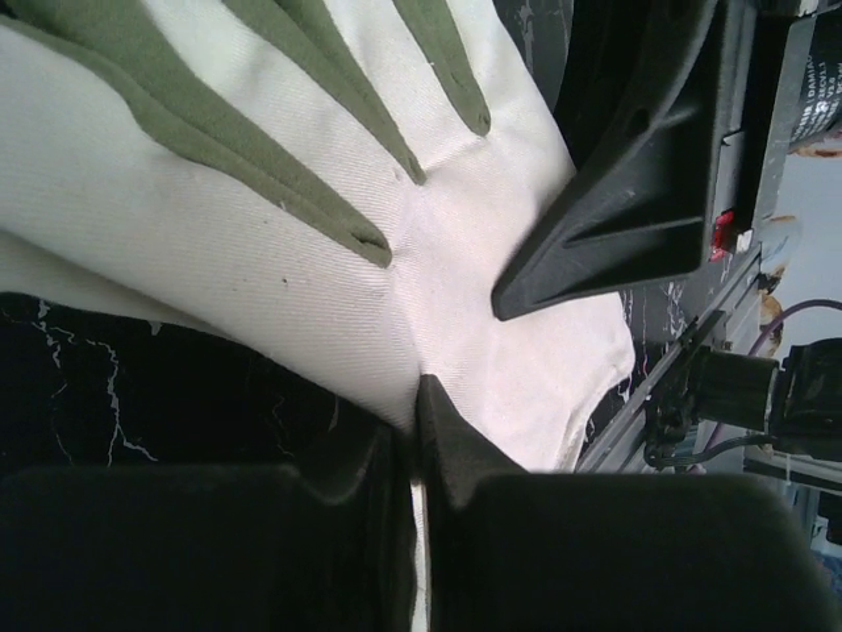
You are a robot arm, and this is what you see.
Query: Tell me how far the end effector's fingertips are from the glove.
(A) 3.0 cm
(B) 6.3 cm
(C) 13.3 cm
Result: B
